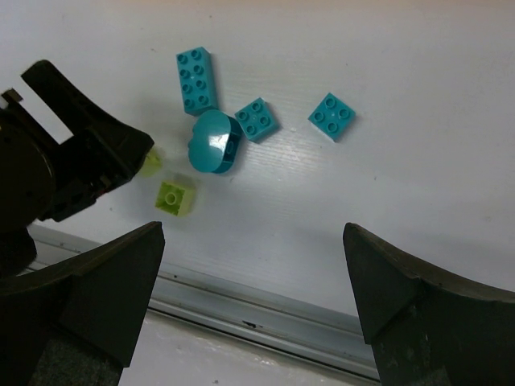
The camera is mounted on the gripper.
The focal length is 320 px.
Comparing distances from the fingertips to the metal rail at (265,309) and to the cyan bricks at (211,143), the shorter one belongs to the cyan bricks.
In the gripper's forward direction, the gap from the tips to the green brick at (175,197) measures thirteen centimetres.
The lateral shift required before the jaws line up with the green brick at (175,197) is nine centimetres to the left.
